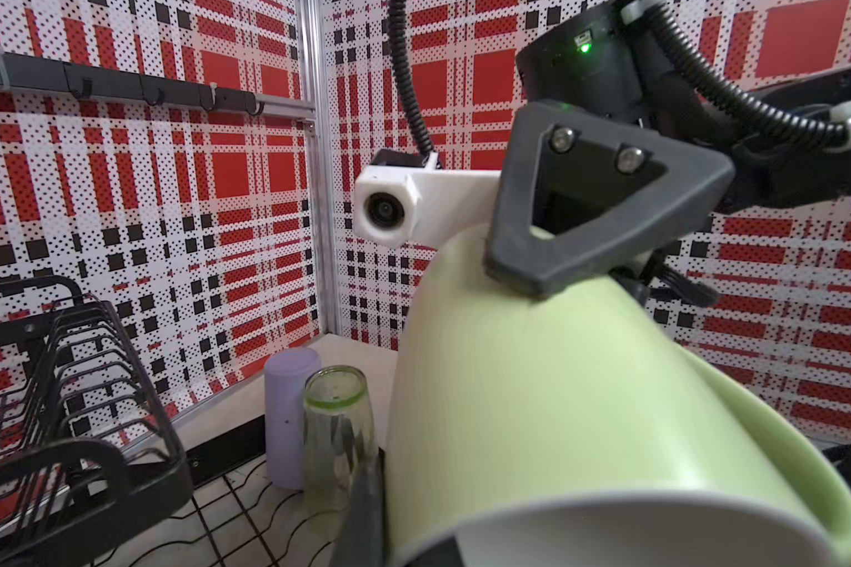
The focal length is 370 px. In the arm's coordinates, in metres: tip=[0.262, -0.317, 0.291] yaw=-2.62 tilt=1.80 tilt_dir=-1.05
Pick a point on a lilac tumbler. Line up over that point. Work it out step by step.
Lilac tumbler: pixel (286, 405)
Going straight down, the gripper lands at: (392, 484)
Offset right in the picture ≈ -0.118 m
Offset up in the picture ≈ 0.282 m
Picture right, in the arm's axes = (cos(yaw), sin(yaw)) = (cos(-2.62), sin(-2.62)) = (-0.867, -0.498)
Picture up, in the arm's axes = (-sin(yaw), cos(yaw)) = (0.498, -0.867)
Move = offset right × picture right + offset up × picture up = -0.118 × (-0.867, -0.498) + 0.282 × (0.498, -0.867) = (0.243, -0.186) m
New position = tip + move = (0.262, -0.317) + (0.243, -0.186) = (0.505, -0.503) m
Distance to move = √(0.243² + (-0.186)²) = 0.306 m
Already lined up (within 0.02 m)? 0.306 ≥ 0.02, so no
